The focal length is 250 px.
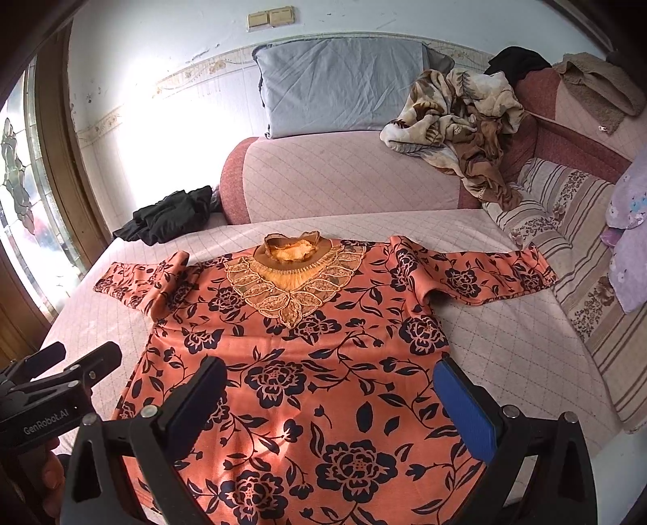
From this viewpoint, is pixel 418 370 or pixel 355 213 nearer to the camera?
pixel 418 370

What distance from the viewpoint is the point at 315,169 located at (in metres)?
0.64

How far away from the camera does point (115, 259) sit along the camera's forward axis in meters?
0.59

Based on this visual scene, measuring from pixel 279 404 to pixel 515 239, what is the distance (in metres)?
0.62

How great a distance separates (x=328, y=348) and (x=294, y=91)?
0.75m

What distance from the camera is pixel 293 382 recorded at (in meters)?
0.28

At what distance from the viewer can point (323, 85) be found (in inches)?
23.51

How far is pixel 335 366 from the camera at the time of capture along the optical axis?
309 mm

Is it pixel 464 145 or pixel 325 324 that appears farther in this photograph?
pixel 464 145

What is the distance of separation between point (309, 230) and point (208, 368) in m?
0.54

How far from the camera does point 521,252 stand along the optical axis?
44.5 cm

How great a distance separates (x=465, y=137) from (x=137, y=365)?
3.127ft

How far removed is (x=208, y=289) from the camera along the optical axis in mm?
451

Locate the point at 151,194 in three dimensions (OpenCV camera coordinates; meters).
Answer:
(-0.852, -0.431, 0.929)

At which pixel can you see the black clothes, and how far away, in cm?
[170, 218], 60.3 cm

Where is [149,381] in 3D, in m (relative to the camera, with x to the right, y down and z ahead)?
(-0.269, 0.147, 0.284)

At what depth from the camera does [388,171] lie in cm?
62.8

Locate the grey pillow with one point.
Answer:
[344,85]

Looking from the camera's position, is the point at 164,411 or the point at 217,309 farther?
the point at 217,309
